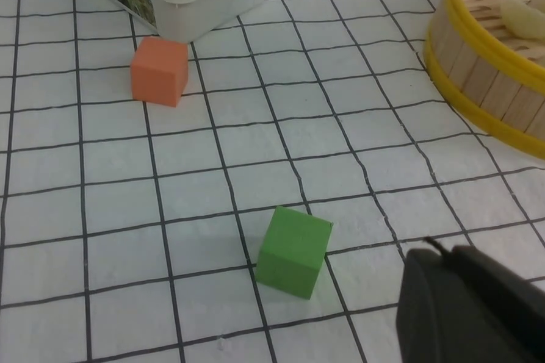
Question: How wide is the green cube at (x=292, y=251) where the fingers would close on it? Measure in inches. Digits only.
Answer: 1.4

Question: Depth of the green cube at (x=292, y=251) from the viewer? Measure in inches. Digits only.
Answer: 12.0

